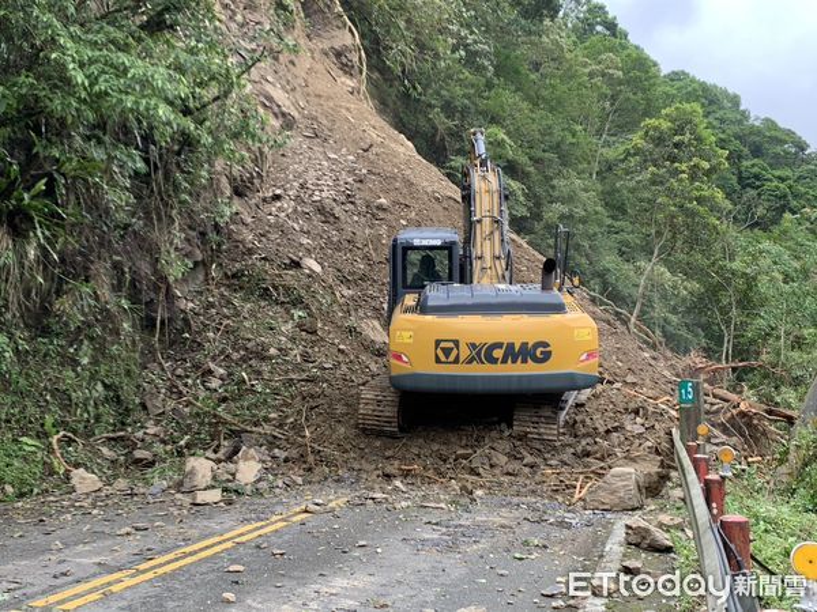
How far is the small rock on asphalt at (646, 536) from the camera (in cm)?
610.5
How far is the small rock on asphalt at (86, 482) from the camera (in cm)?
840.6
